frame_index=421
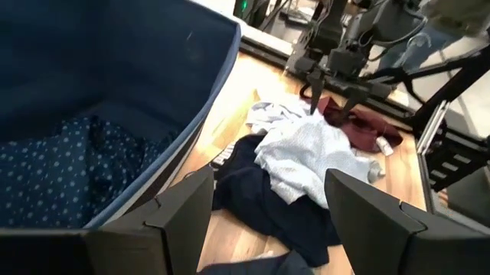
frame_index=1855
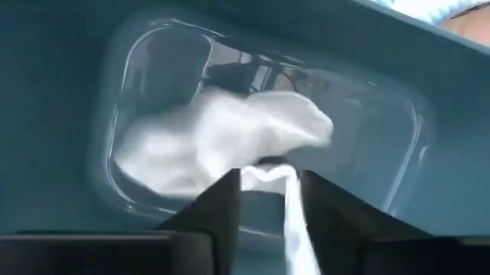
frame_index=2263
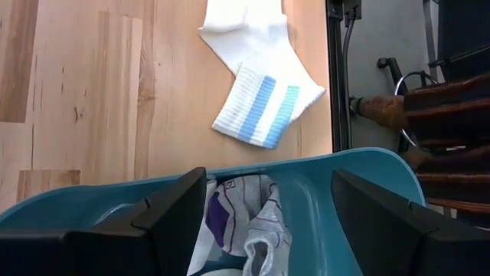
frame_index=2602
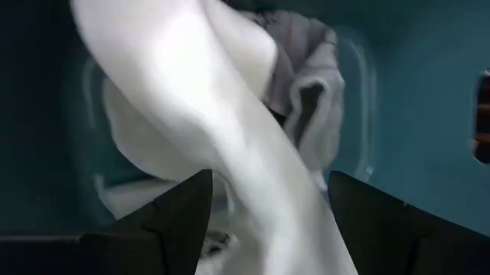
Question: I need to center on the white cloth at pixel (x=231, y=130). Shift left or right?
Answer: Left.

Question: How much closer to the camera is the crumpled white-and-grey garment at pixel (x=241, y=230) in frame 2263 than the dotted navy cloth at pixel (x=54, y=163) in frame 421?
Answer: 9.3 cm.

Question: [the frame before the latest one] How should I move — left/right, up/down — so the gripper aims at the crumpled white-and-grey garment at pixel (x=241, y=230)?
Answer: 1.6 cm left; 10.9 cm down.

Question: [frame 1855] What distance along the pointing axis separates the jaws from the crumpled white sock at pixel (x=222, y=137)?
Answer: 6.6 cm.

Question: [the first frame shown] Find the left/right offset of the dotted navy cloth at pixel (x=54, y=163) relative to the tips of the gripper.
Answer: 27.3 cm left.

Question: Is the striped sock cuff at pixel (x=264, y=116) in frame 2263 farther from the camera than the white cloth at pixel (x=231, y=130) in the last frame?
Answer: Yes.

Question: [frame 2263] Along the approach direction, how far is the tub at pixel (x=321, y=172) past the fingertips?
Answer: 13.5 cm.

